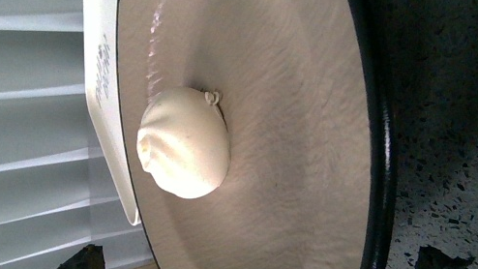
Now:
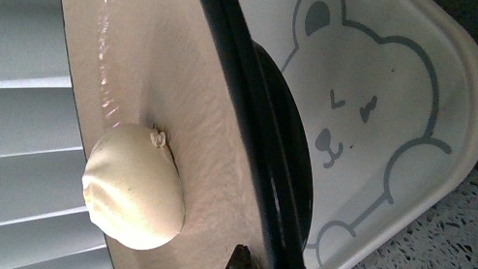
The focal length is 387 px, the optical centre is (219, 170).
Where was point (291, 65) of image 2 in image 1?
out of view
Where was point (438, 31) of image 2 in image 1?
out of view
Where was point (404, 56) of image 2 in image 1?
out of view
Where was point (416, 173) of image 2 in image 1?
out of view
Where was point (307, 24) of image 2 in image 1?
out of view
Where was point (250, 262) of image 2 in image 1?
on the gripper
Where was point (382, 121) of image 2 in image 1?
out of view
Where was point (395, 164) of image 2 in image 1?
out of view
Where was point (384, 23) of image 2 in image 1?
out of view
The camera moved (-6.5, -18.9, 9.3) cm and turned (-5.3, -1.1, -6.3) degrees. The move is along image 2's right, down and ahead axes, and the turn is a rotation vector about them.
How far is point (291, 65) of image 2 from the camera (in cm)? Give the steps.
In image 1: out of view, so can't triangulate
Depth by eye ≈ 18.3 cm
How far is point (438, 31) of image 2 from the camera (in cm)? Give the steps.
In image 1: out of view, so can't triangulate
Depth by eye ≈ 11.2 cm
